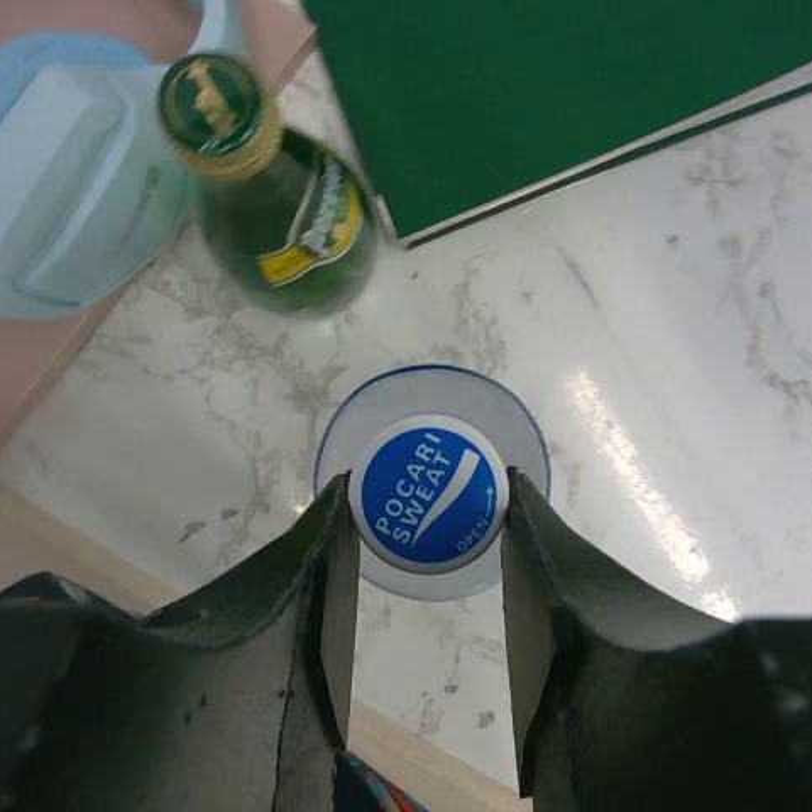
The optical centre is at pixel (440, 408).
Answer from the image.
**Taking the camera as the origin, where is the gold-capped bottle? Express it as x, y, z in cm along x right, y up, z backward.**
(-4.8, 6.1, -20.0)

**how far is the green binder from the camera along each axis (x right, y up, z backward)? give three numbers in cm.**
(2.0, 14.7, -32.0)

